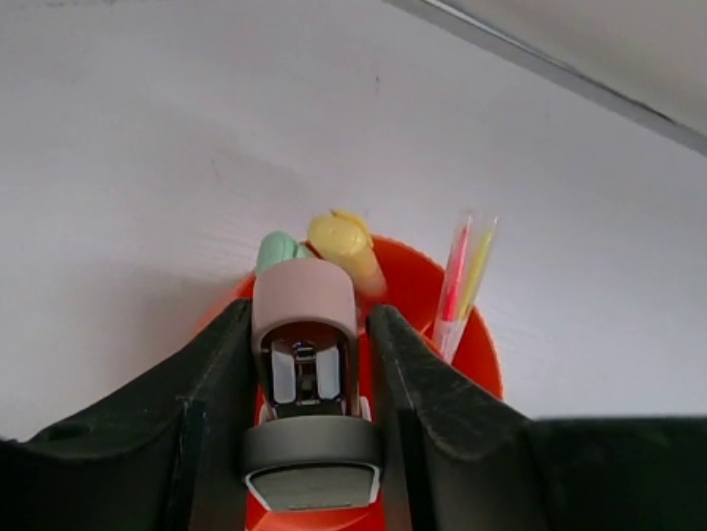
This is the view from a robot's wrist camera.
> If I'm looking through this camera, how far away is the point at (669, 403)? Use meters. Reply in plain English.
It's 0.479 meters away.
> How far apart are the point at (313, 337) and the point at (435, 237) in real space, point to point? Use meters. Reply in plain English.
Approximately 0.301 meters.
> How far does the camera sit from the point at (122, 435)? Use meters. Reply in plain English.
It's 0.072 meters away.
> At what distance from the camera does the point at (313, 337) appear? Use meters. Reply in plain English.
It's roughly 0.125 meters from the lens.
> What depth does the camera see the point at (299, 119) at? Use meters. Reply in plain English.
Around 0.390 meters.
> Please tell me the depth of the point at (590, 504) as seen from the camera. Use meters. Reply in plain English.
Around 0.033 meters.
